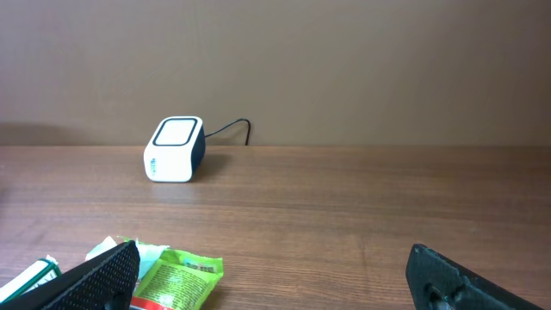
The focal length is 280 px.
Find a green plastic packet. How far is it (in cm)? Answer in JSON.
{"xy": [182, 276], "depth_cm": 26.8}
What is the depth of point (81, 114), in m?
0.663
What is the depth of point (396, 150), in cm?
58.1
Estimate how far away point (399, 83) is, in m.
0.551
